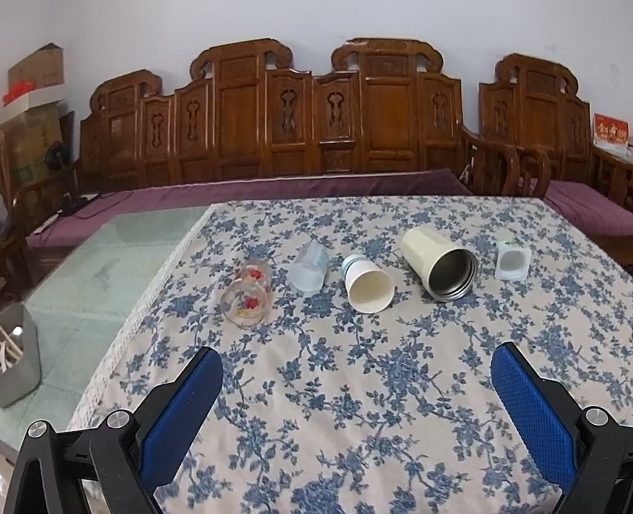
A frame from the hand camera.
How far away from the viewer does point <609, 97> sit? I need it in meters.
The depth of point <609, 97> is 1.192 m.

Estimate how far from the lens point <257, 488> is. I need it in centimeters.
Along the camera's viewing axis, point <257, 488> is 26.5 cm out.

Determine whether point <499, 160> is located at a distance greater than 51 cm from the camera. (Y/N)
Y

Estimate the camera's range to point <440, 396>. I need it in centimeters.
From where the picture was taken, point <440, 396> is about 34.5 cm away.

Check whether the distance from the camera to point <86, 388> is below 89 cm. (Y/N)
Y

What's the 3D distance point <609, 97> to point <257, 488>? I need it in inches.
The vector from point <609, 97> to point <257, 488> has a length of 89.4 in.

